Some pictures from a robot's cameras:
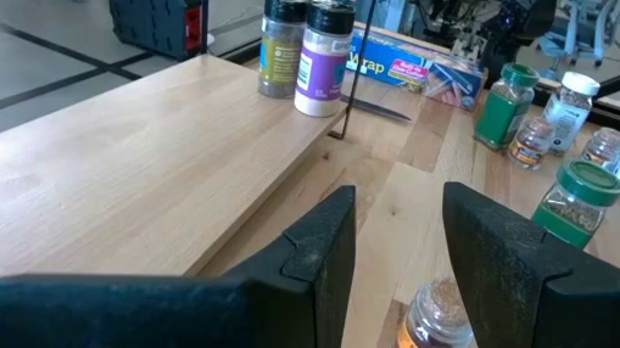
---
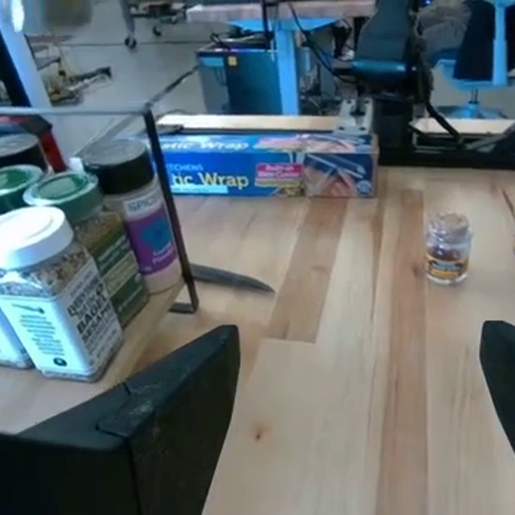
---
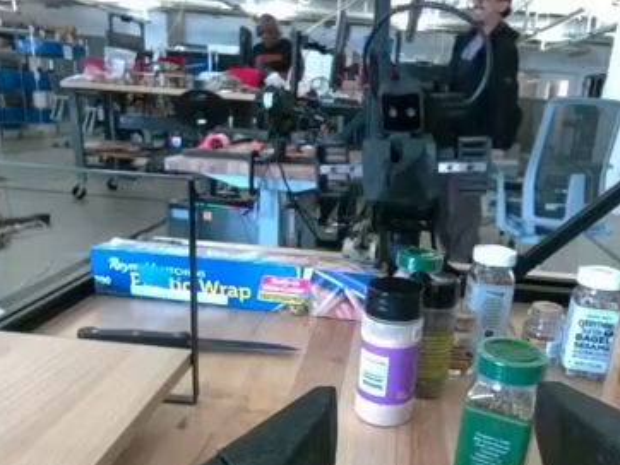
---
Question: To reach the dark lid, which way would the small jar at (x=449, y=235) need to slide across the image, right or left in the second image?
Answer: left

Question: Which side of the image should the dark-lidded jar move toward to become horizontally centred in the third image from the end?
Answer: left

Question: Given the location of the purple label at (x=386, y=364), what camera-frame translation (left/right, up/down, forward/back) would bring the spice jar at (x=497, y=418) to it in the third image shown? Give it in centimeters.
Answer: left: 6.4, up: 2.2 and forward: 9.5

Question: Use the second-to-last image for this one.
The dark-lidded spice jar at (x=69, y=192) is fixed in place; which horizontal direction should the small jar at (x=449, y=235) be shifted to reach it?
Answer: left

